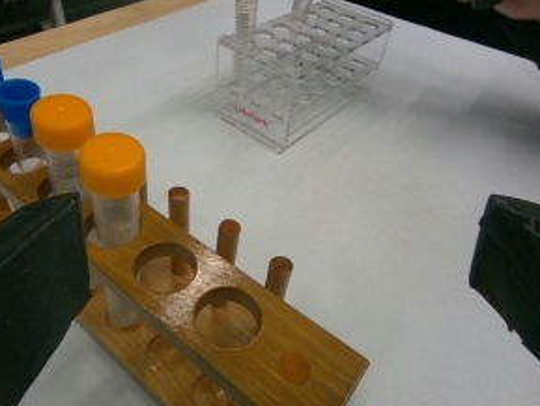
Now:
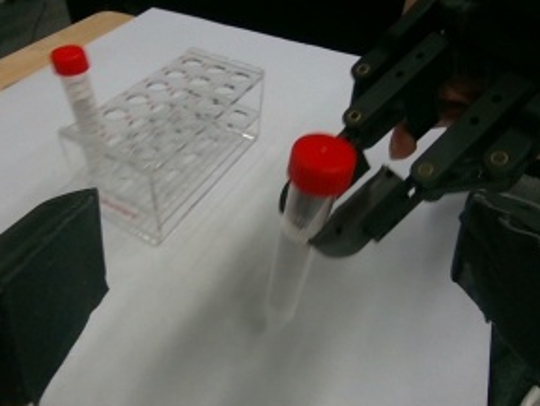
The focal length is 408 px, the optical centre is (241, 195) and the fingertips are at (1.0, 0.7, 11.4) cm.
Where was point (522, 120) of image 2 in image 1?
out of view
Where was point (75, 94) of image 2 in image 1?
[241, 7]
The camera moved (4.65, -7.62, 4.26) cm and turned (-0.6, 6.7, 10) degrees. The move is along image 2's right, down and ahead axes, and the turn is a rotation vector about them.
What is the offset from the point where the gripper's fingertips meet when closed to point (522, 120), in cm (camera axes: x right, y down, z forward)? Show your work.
Match in image 1: out of view, so can't triangulate
Estimated depth ≈ 13.2 cm
Right of the camera = (x - centre x) · depth / focal length = (522 - 241) · 13.2 / 408 = 9.1 cm
Down from the camera = (y - centre y) · depth / focal length = (120 - 195) · 13.2 / 408 = -2.4 cm
From the fingertips = (right, down, depth) - fingertips = (9.1, -2.4, 13.2) - (1.0, 0.7, 11.4) = (8.1, -3.1, 1.8) cm
Between the fingers? no
